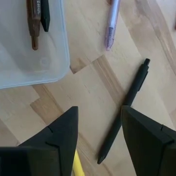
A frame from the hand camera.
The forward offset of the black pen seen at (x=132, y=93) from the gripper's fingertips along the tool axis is 93 mm.
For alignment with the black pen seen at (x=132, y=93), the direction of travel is right.
